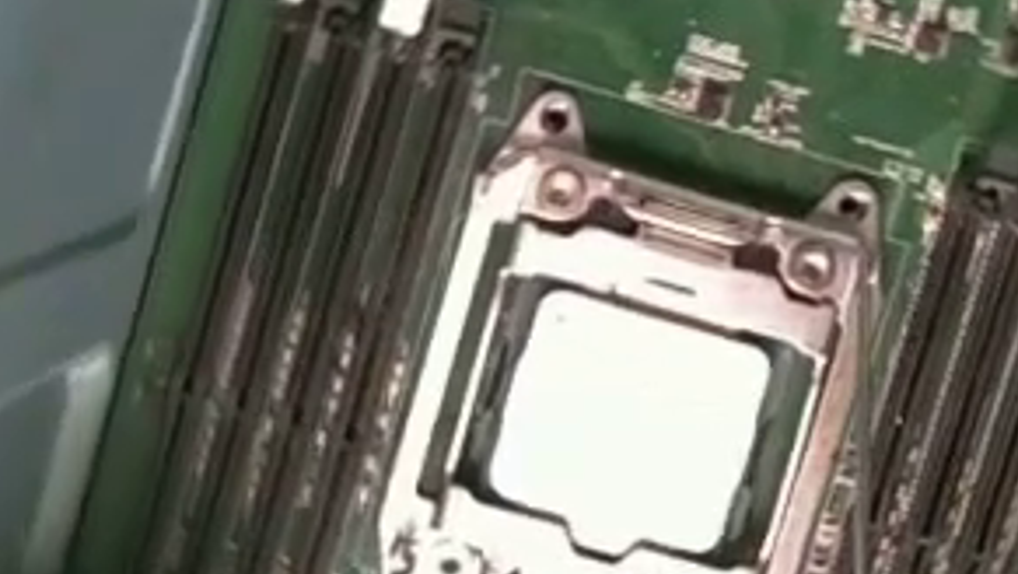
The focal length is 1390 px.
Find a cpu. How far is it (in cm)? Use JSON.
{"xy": [638, 414], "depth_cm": 24.4}
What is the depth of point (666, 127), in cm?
25.1
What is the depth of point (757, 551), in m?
0.248
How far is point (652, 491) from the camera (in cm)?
24.5
